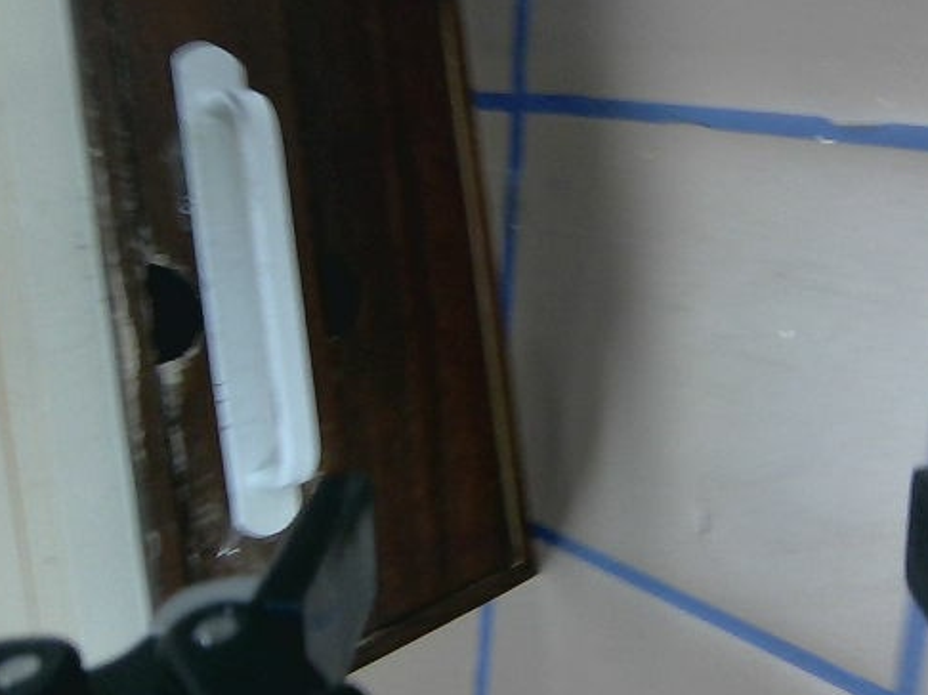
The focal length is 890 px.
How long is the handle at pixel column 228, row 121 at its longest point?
My estimate is 20.3 cm.

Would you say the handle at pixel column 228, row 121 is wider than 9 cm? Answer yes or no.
no

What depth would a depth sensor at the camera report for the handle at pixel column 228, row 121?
Somewhere near 36.3 cm.

